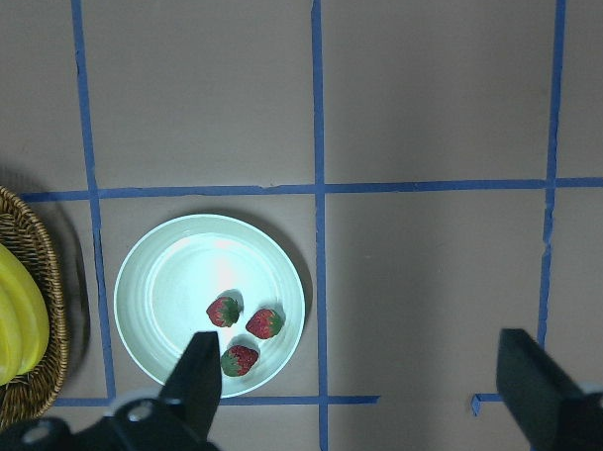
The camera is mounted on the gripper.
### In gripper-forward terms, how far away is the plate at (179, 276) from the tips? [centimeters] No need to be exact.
32 centimeters

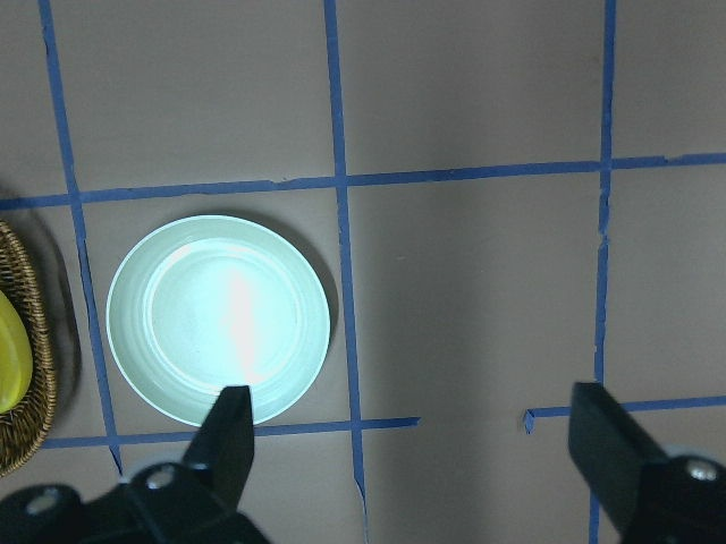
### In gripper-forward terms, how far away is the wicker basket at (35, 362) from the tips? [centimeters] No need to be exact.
30 centimeters

